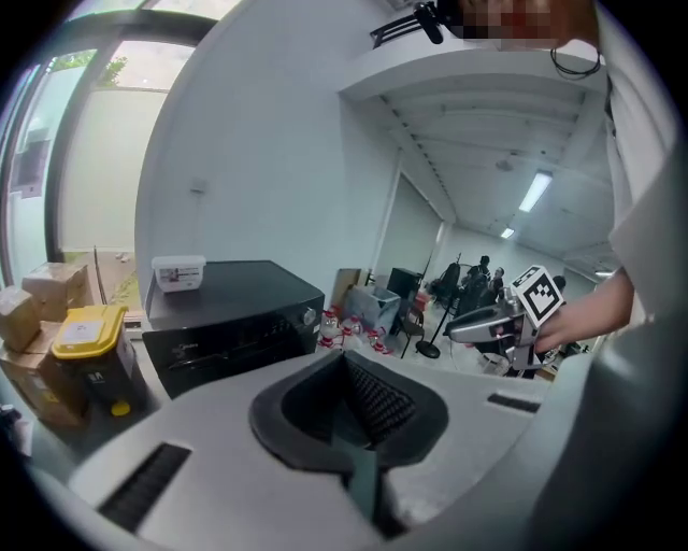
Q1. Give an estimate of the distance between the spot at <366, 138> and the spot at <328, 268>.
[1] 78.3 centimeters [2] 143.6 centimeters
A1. [2] 143.6 centimeters

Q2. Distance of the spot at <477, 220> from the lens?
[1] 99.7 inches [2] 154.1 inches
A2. [2] 154.1 inches

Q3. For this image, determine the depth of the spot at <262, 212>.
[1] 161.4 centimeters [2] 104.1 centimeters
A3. [2] 104.1 centimeters

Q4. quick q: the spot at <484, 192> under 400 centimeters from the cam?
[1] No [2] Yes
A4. [2] Yes

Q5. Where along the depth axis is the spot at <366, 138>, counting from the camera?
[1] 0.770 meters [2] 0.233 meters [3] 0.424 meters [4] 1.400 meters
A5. [4] 1.400 meters

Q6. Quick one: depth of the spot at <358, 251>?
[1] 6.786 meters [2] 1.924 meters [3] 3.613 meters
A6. [2] 1.924 meters

